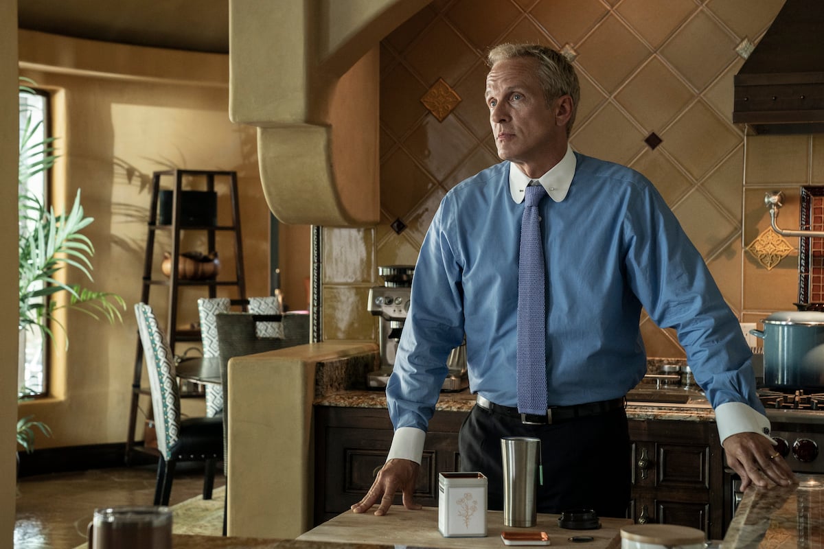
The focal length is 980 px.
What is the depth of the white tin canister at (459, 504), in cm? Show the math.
Opposite edges: (462, 472), (462, 537)
True size ~ 9.4 cm
Apparent size = 537 - 472 = 65 px
Distance = focal length * true size / apparent size = 980 * 9.4 / 65 = 141.7 cm
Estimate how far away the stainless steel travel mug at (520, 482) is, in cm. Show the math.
Opposite edges: (520, 436), (520, 528)
True size ~ 13.8 cm
Apparent size = 528 - 436 = 92 px
Distance = focal length * true size / apparent size = 980 * 13.8 / 92 = 147.0 cm
